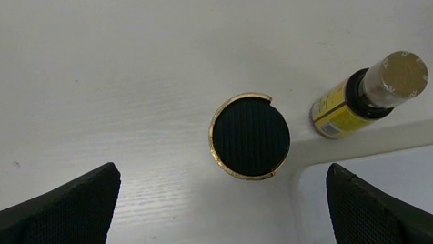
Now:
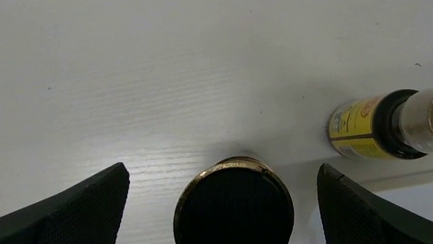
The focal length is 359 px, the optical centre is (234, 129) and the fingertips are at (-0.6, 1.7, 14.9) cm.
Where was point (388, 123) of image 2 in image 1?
[357, 93]
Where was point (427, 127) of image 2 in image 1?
[381, 82]
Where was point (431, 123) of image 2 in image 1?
[382, 77]
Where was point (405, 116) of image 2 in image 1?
[367, 81]
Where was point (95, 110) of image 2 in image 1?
[118, 100]
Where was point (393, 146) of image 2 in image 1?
[362, 109]
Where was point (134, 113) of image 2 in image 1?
[151, 102]
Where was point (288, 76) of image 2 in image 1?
[278, 74]
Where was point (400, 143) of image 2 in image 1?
[367, 106]
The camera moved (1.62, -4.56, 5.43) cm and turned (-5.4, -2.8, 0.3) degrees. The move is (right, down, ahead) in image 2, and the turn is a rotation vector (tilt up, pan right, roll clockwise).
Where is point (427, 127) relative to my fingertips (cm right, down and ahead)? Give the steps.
In image 1: (381, 82)
Lens distortion: small
Without the rotation = (381, 82) rotated by (5.4, 2.8, -0.3) degrees = (404, 45)
Disparity in y = 45 − 127 = -82 px
Pixels from centre = 45 − 129 = -84 px
Depth = (focal length × move down − pixels from centre × move ahead) ÷ disparity = (359 × (-4.56) − (-84) × 5.43) ÷ (-82) = (-1637.04 − (-456.12)) ÷ (-82) = -1180.92 ÷ (-82) = 14.4 cm
Right of the camera = (x − centre x) × depth ÷ focal length = (427 − 234) × 14.4 ÷ 359 = 7.7 cm
Down from the camera = (y − centre y) × depth ÷ focal length = (127 − 129) × 14.4 ÷ 359 = -0.1 cm
From the fingertips = (right, down, depth) − fingertips = (7.7, -0.1, 14.4) − (-0.6, 1.7, 14.9) = (8.3, -1.8, -0.5) cm
Is that point where the fingertips would close? no
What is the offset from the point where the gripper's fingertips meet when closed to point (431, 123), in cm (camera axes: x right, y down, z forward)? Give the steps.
In image 1: (382, 77)
Lens distortion: small
Without the rotation = (382, 77) rotated by (5.4, 2.8, -0.3) degrees = (406, 39)
Disparity in y = 39 − 123 = -84 px
Pixels from centre = 39 − 129 = -90 px
Depth = (focal length × move down − pixels from centre × move ahead) ÷ disparity = (359 × (-4.56) − (-90) × 5.43) ÷ (-84) = (-1637.04 − (-488.7)) ÷ (-84) = -1148.34 ÷ (-84) = 13.7 cm
Right of the camera = (x − centre x) × depth ÷ focal length = (431 − 234) × 13.7 ÷ 359 = 7.5 cm
Down from the camera = (y − centre y) × depth ÷ focal length = (123 − 129) × 13.7 ÷ 359 = -0.2 cm
From the fingertips = (right, down, depth) − fingertips = (7.5, -0.2, 13.7) − (-0.6, 1.7, 14.9) = (8.1, -1.9, -1.2) cm
Is that point where the fingertips would close? no
